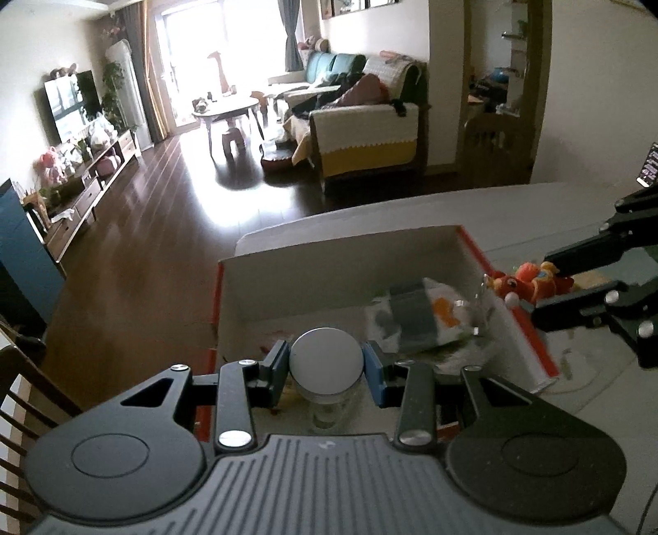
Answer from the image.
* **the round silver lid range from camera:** 144 millimetres
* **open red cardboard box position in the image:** <337, 268>
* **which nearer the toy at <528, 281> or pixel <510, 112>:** The toy at <528, 281>
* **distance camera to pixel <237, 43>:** 3293 millimetres
